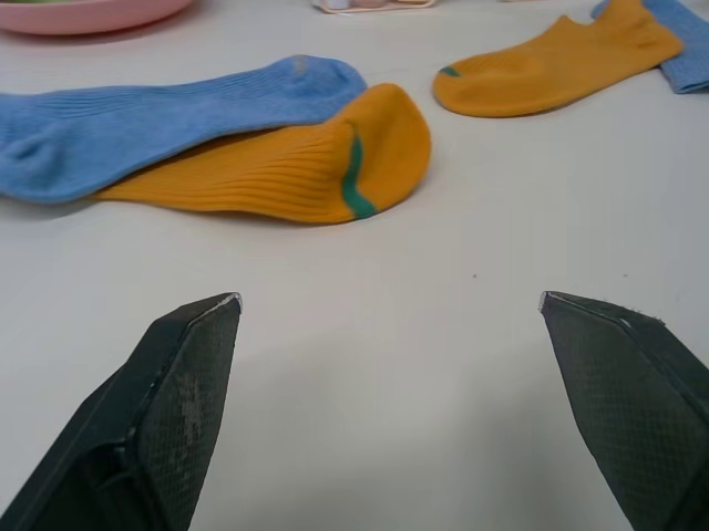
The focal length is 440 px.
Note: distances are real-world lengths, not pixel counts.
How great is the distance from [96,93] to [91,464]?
0.744ft

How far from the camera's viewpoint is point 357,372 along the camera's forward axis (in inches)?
5.04

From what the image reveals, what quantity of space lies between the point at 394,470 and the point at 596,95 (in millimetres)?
255

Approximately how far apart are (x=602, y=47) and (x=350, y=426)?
1.065 ft

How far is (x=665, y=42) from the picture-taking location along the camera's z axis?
30.4cm

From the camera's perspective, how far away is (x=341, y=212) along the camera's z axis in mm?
179

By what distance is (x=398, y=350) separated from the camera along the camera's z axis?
134mm

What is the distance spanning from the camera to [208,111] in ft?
0.76

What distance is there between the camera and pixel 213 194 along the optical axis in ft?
0.58

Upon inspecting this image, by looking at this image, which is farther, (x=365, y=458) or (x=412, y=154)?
(x=412, y=154)

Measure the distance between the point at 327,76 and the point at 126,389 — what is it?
24.4cm

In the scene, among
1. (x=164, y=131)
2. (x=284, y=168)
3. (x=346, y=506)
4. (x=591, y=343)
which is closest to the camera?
(x=591, y=343)

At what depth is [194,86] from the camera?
0.832 feet

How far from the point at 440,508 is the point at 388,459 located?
1.7 cm

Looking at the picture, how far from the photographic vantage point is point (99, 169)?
0.19 metres

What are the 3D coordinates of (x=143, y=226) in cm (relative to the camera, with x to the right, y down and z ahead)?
(-8.6, -1.5, 18.0)

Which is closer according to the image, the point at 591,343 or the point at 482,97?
the point at 591,343

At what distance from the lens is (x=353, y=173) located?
183 millimetres

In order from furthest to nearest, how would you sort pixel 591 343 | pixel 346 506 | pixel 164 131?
pixel 164 131, pixel 346 506, pixel 591 343

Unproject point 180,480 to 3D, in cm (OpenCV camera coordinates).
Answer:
(-2.6, 3.3, 6.6)

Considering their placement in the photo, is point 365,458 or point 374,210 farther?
point 374,210

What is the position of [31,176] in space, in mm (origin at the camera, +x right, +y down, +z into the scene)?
(-132, -36, 179)
